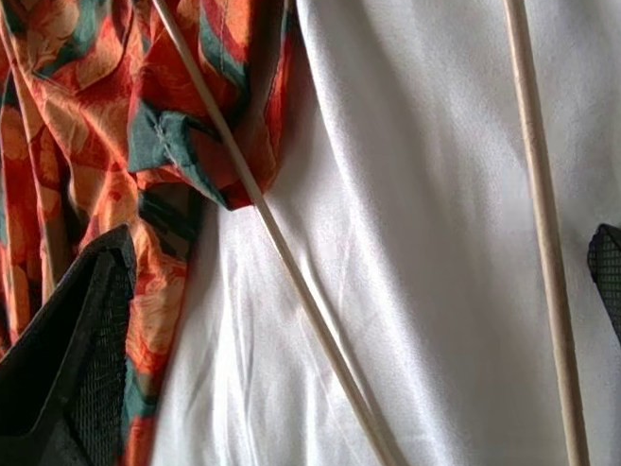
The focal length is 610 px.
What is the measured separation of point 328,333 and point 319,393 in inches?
0.91

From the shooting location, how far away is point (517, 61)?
13.6cm

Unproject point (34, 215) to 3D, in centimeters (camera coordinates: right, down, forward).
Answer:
(-18.8, -1.1, 42.0)

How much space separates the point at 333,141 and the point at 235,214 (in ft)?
0.206

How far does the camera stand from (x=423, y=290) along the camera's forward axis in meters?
0.160

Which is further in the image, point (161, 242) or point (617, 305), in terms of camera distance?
point (161, 242)

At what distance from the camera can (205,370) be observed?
0.259 meters

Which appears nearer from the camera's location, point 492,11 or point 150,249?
point 492,11

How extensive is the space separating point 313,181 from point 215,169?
0.037m

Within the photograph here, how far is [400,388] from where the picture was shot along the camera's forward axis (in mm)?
167

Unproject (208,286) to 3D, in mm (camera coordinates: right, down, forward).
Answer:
(-42, 23, 254)

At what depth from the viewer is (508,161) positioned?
0.467 feet

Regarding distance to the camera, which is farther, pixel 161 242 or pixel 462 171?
pixel 161 242

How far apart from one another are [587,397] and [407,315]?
5.0 cm

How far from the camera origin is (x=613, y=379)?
12.5 centimetres

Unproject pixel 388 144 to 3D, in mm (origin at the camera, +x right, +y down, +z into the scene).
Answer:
(21, -24, 168)

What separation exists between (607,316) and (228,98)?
146 millimetres

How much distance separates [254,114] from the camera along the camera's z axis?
21.1 centimetres

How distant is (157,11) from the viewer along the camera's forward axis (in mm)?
242

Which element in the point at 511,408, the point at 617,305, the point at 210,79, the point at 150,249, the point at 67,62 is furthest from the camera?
the point at 67,62

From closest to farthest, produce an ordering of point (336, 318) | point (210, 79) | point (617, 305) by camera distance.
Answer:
point (617, 305) < point (336, 318) < point (210, 79)

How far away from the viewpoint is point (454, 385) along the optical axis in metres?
0.153

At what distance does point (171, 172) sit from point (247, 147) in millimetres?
29
